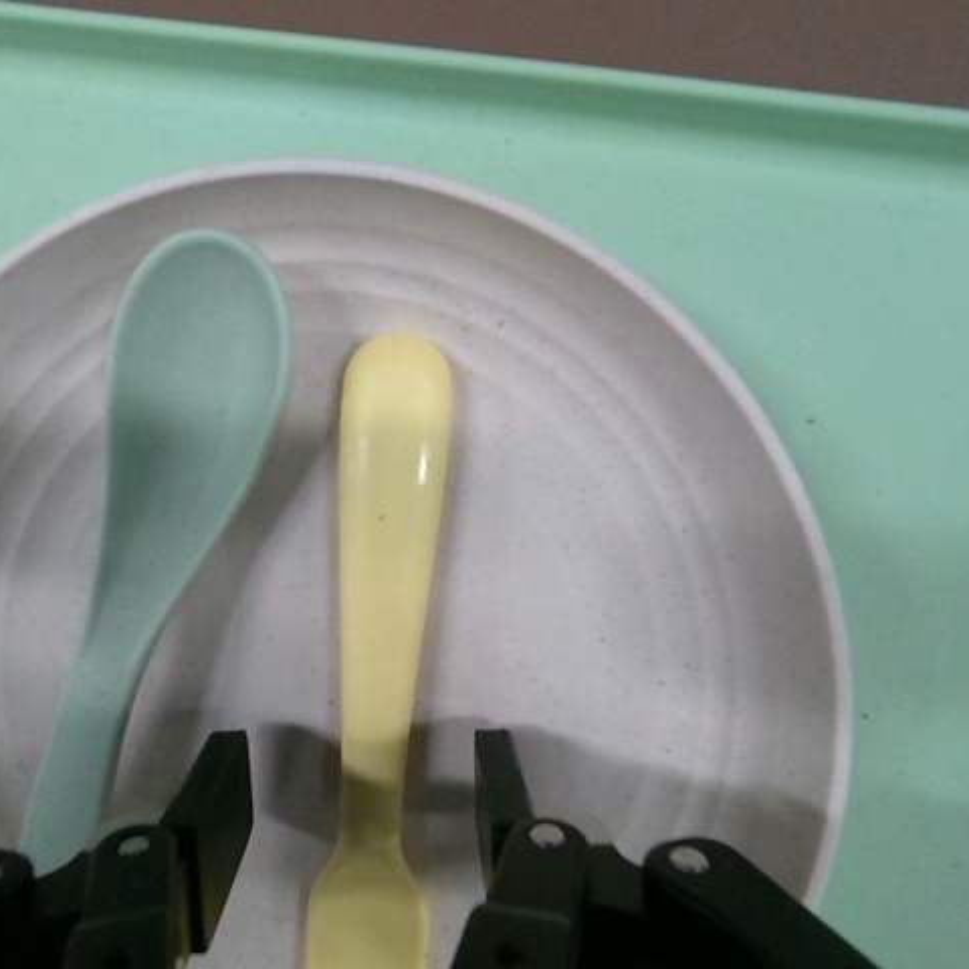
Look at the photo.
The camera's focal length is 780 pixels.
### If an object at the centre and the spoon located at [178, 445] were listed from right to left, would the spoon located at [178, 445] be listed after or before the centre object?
after

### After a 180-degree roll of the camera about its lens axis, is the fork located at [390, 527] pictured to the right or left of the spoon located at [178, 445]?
left

